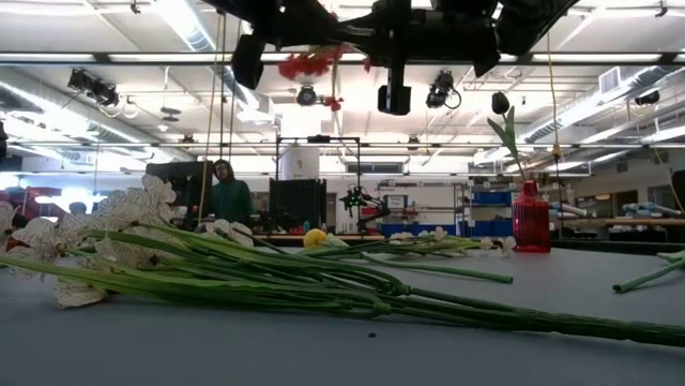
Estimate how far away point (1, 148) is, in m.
0.40
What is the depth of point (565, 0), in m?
0.40
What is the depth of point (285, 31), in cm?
40.4
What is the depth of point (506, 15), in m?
0.41
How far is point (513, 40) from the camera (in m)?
0.42
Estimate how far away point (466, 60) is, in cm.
44.4
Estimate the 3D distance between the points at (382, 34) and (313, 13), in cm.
10.3
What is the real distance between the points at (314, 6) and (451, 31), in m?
0.16
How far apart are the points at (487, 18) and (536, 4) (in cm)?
5.4
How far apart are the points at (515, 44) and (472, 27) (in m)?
0.06
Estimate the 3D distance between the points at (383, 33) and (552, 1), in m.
0.20
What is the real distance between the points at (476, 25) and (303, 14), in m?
0.21
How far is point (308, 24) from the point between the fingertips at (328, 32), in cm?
2.5
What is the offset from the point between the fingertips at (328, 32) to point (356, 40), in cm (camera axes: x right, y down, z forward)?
3.2, 0.9, -0.2
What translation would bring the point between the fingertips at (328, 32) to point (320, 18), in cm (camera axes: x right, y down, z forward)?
-1.0, -2.6, 2.1
